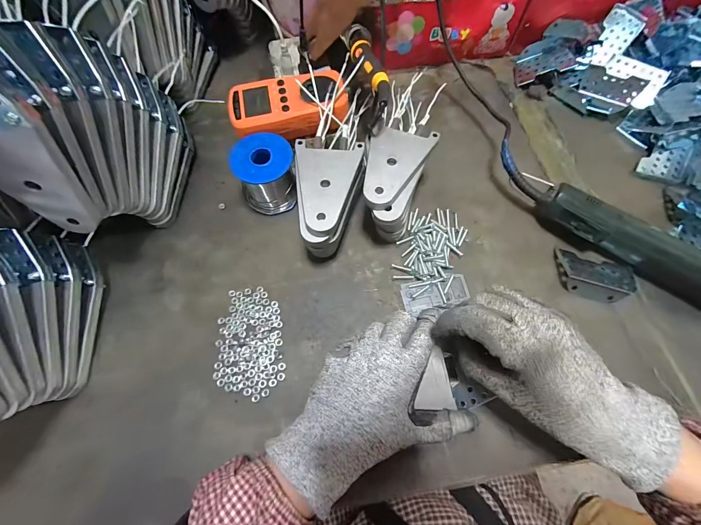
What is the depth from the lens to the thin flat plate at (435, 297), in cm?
31.1
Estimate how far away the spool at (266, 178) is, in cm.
33.2
